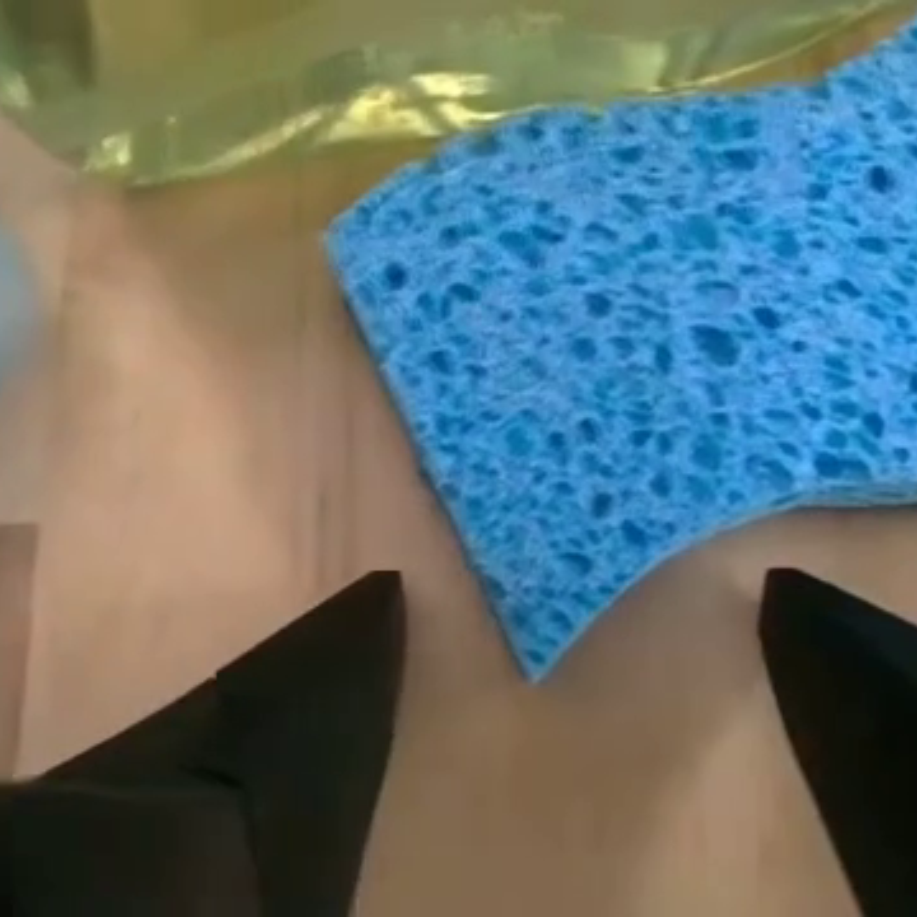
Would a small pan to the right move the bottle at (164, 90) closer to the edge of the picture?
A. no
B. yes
B.
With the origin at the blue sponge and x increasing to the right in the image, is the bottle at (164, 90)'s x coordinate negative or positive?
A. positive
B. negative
B.
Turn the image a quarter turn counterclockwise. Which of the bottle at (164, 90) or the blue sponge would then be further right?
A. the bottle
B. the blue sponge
B.
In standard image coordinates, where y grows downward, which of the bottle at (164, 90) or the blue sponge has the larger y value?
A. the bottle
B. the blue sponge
B.
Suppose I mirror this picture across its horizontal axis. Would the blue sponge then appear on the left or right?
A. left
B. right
B.
